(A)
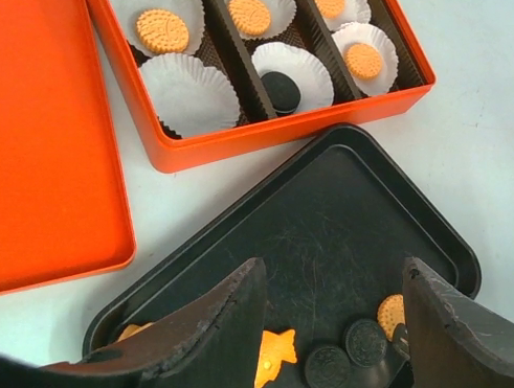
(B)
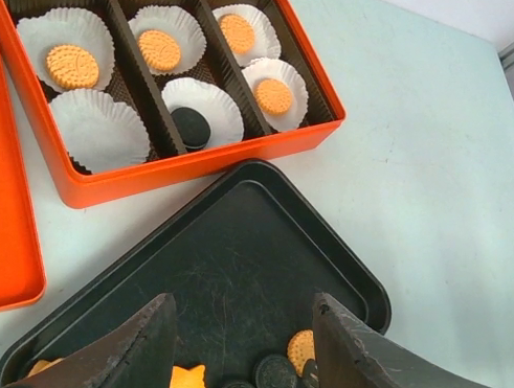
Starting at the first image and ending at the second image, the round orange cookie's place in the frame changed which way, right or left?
Left.
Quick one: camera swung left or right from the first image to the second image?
Right.
